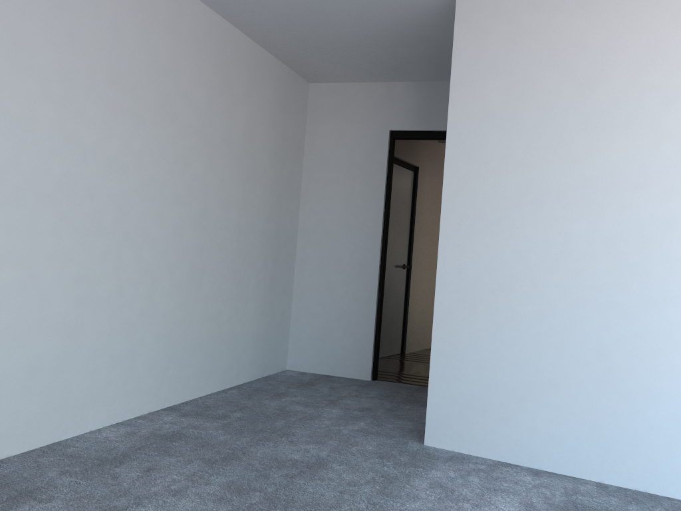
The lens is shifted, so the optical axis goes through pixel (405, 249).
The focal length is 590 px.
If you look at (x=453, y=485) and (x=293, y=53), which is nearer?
(x=453, y=485)

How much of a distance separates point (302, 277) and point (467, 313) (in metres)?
2.28

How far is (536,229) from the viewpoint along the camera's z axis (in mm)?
2992

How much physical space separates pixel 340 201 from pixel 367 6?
6.03 feet

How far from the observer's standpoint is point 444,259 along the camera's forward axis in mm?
3193

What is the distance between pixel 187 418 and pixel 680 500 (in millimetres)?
2581

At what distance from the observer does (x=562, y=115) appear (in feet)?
9.74

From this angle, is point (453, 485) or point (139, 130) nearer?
point (453, 485)

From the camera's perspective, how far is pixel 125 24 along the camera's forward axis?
3039 mm

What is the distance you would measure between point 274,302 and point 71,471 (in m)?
2.40

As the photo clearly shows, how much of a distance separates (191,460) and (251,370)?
5.94 feet

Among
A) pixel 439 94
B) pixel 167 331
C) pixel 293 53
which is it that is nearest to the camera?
pixel 167 331

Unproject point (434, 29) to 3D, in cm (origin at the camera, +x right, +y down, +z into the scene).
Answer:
(19, -142, 378)

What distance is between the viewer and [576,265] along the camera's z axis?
2.90 metres

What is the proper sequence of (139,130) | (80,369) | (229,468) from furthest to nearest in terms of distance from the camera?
(139,130), (80,369), (229,468)

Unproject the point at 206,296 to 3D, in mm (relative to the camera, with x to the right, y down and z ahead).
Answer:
(-1311, 309, 3866)

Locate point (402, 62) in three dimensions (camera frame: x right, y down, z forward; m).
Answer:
(-0.01, -1.42, 4.44)

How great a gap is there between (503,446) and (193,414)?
71.2 inches

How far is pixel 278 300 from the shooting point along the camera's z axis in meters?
4.83

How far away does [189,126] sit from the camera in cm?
359

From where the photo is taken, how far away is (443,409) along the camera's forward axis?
314 centimetres

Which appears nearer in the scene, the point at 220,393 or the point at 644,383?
the point at 644,383

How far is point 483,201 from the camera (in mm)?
3120
